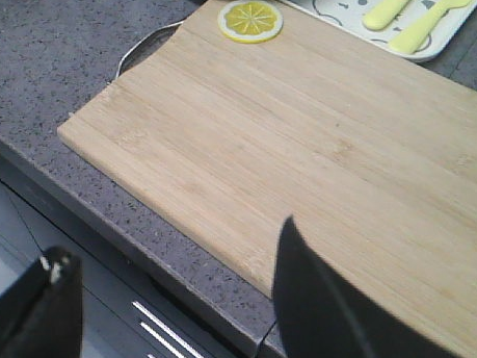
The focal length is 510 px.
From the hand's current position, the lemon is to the right.
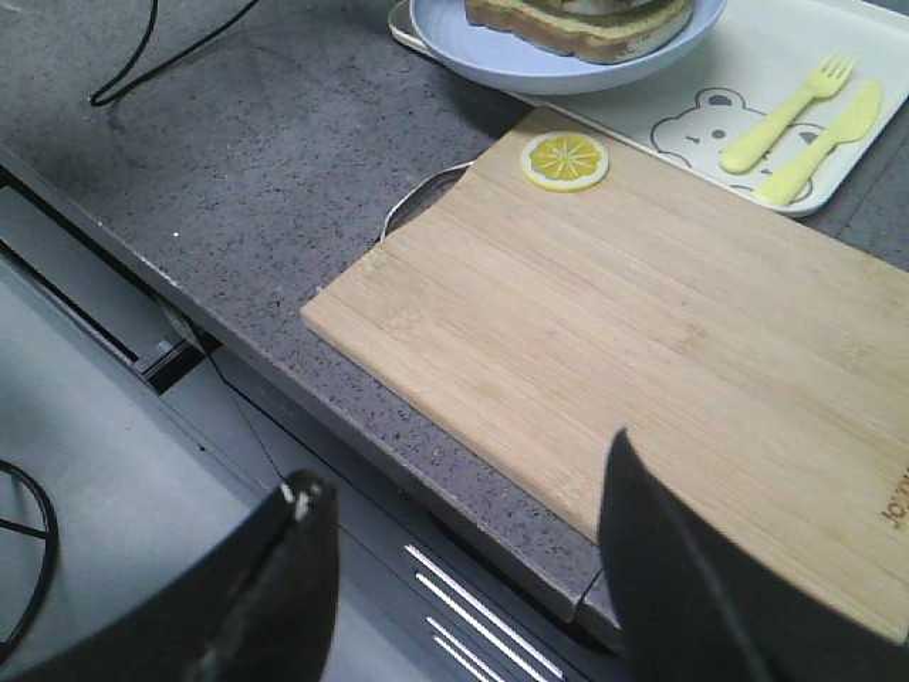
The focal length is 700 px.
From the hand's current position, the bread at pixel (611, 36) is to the right.
